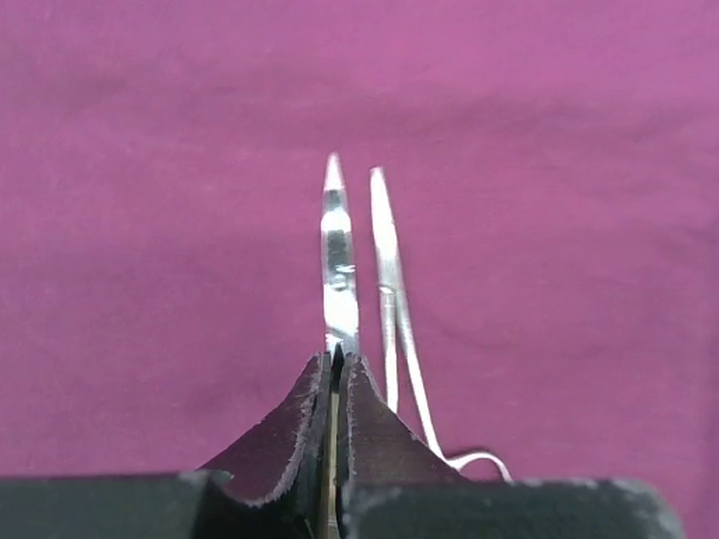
Measured from the camera, is the spot at pixel column 379, row 405 farther than the spot at pixel column 511, row 306?
No.

The spot at pixel column 184, row 166: less than 0.1 meters from camera?
No.

Can you tell how far the spot at pixel column 289, row 221 is from the camera?
About 0.199 meters.

Say the depth of the spot at pixel column 313, row 381.
About 0.118 meters.

Work out how far the spot at pixel column 427, row 200 is from the camera's viewpoint.
About 0.198 meters.

